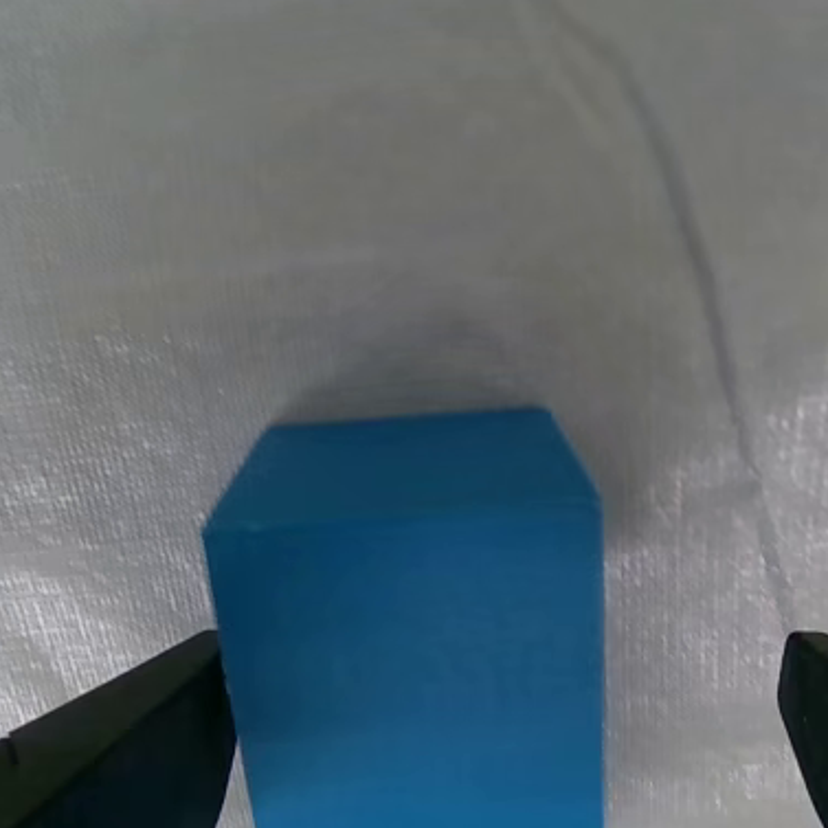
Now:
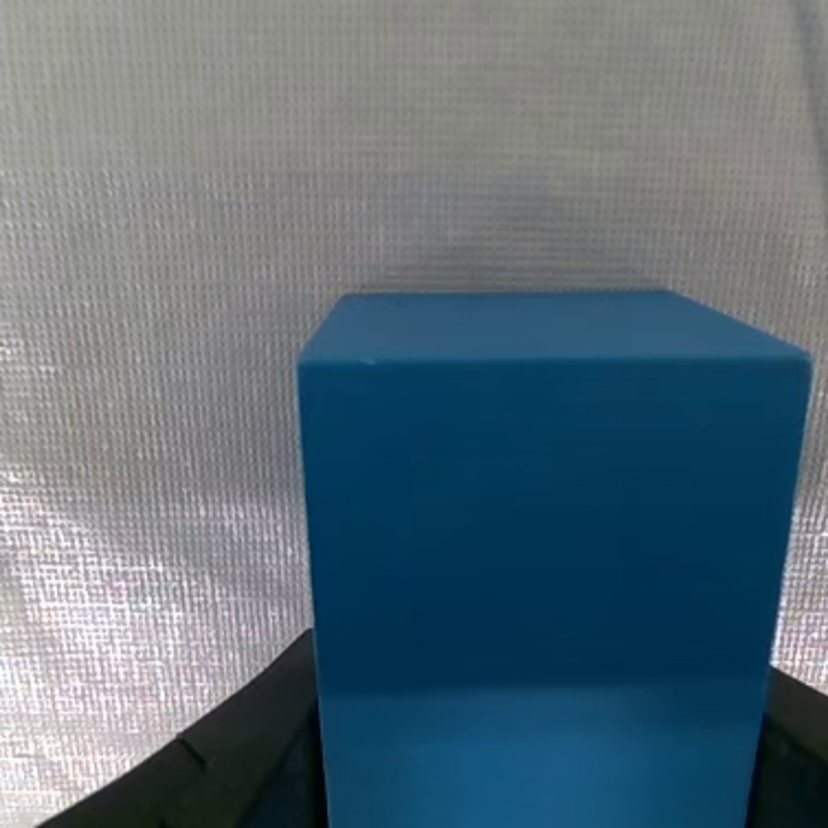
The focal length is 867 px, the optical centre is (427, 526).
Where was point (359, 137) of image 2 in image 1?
[303, 290]
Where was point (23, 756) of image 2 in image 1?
hidden
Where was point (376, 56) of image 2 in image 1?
[310, 225]
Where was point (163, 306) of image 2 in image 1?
[156, 440]
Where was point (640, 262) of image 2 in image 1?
[551, 365]
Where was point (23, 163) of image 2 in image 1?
[30, 339]
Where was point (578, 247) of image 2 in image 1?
[497, 358]
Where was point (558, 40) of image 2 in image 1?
[459, 197]
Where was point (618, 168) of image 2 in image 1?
[522, 292]
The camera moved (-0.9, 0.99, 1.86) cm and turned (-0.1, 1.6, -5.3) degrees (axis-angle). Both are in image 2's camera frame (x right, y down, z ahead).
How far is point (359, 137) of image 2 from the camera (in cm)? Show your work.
In image 1: (303, 290)
Lens distortion: small
Corrected for the turn = (303, 290) rotated by (0.1, -1.6, 5.3) degrees = (301, 276)
Shift in y = 276 - 137 = 139 px
Pixels from centre = 276 - 526 = -250 px
Depth = (focal length · move down - pixels from centre · move ahead) / shift = (867 · 0.99 - (-250) · 1.86) / 139 = (858.33 - (-465)) / 139 = 1323.33 / 139 = 9.5 cm
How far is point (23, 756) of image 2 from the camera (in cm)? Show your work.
In image 1: hidden, so can't triangulate
Depth ≈ 12.3 cm
